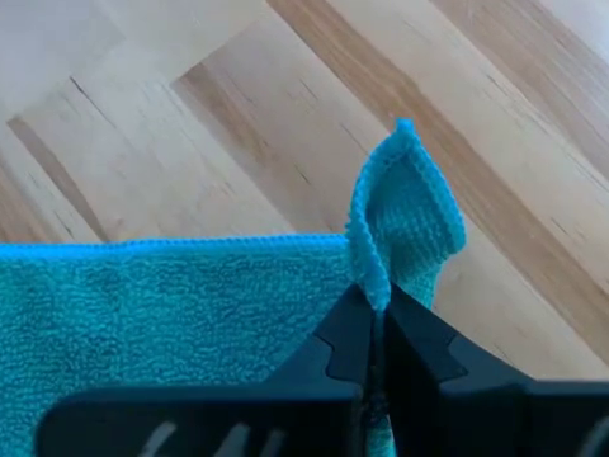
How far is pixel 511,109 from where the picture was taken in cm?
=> 13.2
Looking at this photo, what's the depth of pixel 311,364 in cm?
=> 6.4
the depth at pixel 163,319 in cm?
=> 12.1
